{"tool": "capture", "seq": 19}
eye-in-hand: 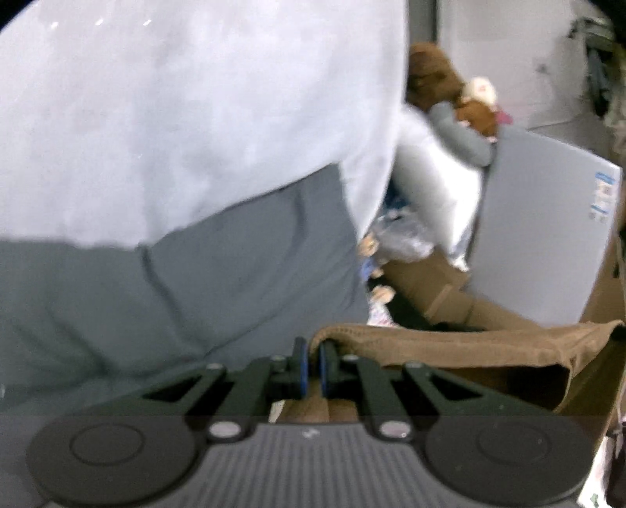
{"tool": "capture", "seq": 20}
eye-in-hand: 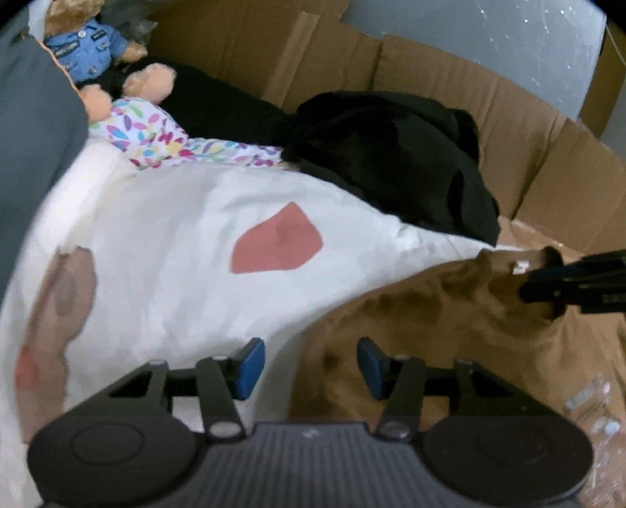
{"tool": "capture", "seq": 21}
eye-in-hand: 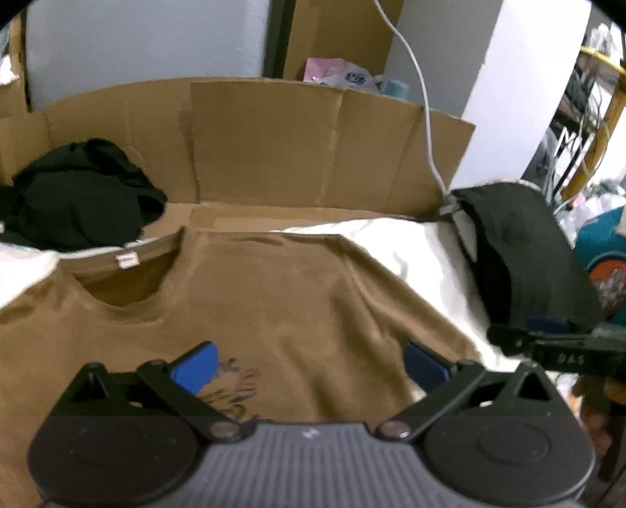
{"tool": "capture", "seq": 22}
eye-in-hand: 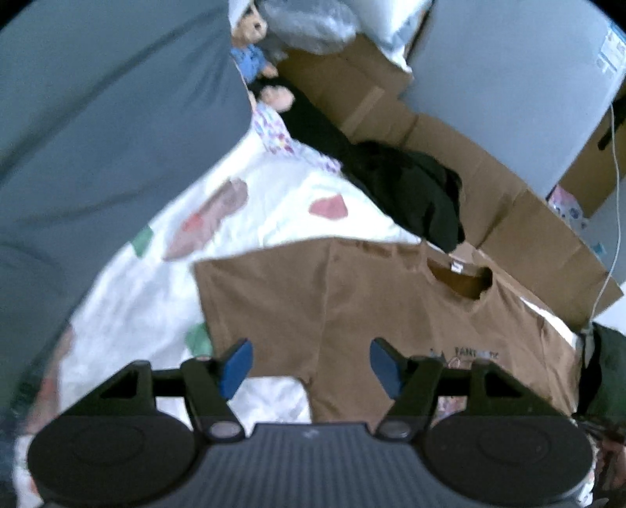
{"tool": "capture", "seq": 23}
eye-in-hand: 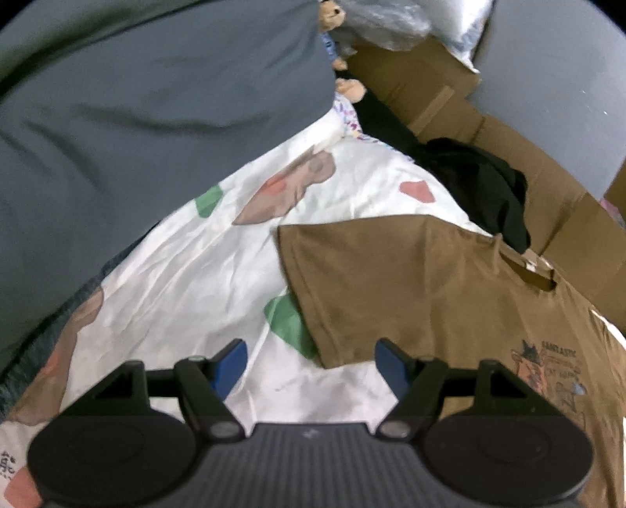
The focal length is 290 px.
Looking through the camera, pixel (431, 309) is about 31.0 cm away.
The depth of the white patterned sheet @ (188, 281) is 28.3 cm.
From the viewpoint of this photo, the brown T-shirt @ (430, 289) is 32.7 cm away.
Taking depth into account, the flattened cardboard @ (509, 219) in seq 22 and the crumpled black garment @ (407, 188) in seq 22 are 27.9 cm apart.
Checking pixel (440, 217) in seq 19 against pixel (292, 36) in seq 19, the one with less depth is pixel (292, 36) in seq 19.
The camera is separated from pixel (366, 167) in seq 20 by 29.5 cm.
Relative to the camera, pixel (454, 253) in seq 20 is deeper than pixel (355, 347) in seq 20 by 11.0 cm.
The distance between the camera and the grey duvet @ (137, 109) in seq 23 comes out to 17.9 cm.
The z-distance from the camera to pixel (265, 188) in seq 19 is 55.2 cm.
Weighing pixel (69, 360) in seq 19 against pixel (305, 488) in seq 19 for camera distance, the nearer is pixel (305, 488) in seq 19.
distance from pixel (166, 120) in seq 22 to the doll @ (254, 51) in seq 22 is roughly 32.7 cm
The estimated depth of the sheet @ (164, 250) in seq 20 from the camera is 18.0 cm.
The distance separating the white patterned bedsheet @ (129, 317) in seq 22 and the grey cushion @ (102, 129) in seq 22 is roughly 24.4 cm.
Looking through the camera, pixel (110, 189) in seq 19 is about 34.6 cm away.
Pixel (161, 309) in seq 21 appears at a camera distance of 29.6 cm.
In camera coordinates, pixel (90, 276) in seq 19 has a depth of 31.7 cm.
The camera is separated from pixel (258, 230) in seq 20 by 20.9 cm.
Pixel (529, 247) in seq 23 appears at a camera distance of 51.9 cm.
